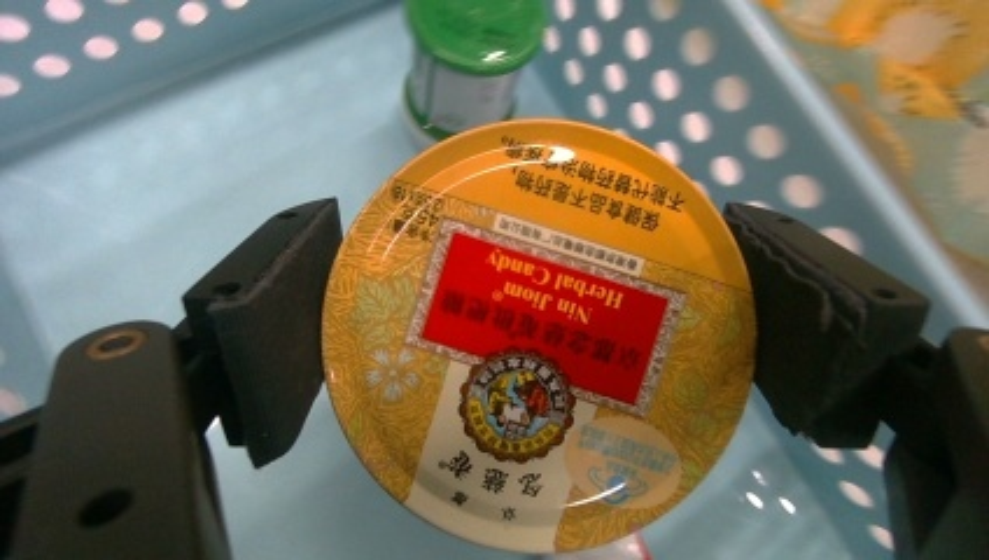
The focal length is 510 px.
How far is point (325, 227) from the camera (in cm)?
8.6
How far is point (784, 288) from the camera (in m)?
0.07
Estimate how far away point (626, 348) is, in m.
0.07
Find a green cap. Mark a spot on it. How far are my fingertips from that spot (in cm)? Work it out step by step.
Where the fingertips would meet: at (516, 258), depth: about 10.8 cm
Green cap: at (479, 33), depth: about 13.7 cm
Forward = object depth - fingertip depth = 13.7 - 10.8 = 2.9 cm
Right of the fingertips: about -0.9 cm
Down from the fingertips: about -6.2 cm
Straight-line distance = sqrt(forward^2 + right^2 + down^2) = sqrt(2.9^2 + (-0.9)^2 + (-6.2)^2) = 6.9 cm
